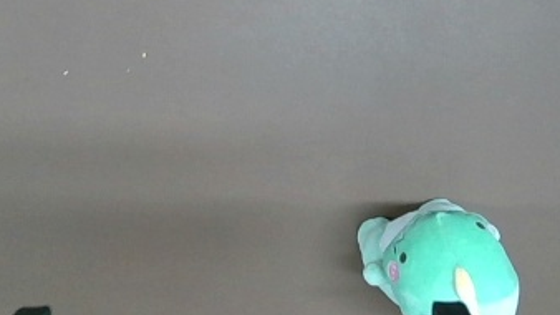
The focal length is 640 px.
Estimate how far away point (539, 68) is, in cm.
65.7
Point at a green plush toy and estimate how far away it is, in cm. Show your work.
Pixel: (441, 252)
Opposite edges: (402, 312), (491, 226)
Apparent size = sqrt((491 - 402)^2 + (312 - 226)^2) = 124 px
Real size: about 10.0 cm
Depth = focal length * real size / apparent size = 640 * 10.0 / 124 = 51.6 cm
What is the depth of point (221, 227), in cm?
66.0
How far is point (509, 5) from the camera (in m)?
0.65
